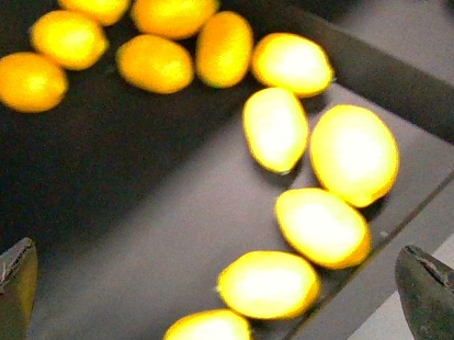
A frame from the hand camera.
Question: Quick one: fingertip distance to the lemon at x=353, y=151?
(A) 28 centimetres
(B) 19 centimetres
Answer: A

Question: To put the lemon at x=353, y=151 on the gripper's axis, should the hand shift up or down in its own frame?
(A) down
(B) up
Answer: A

